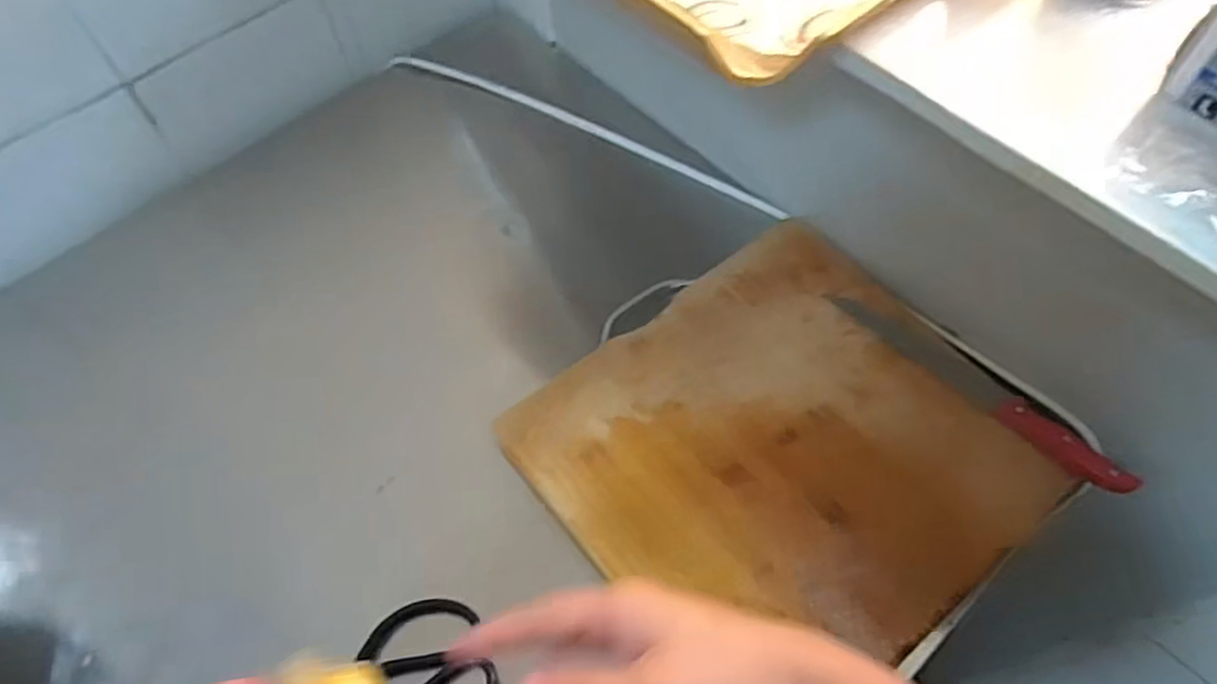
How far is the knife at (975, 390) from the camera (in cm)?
63.2
